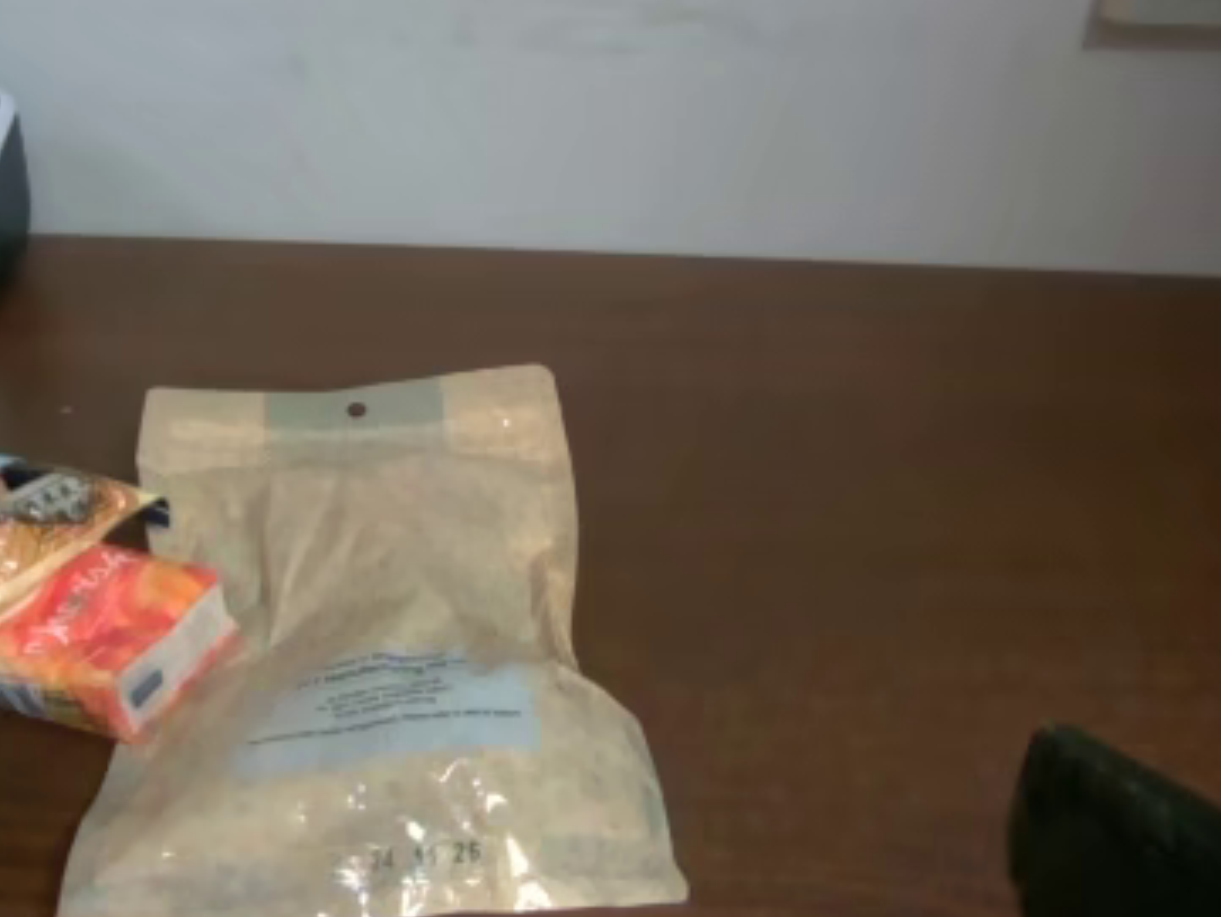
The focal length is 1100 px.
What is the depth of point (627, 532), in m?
0.40
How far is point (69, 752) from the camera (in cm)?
30.5
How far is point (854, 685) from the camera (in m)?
0.34
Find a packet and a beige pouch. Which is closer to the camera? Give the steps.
Packet: pixel (99, 647), depth ≈ 29.5 cm
Beige pouch: pixel (394, 773), depth ≈ 26.4 cm
Compare the depths: 26.4 < 29.5
Answer: beige pouch
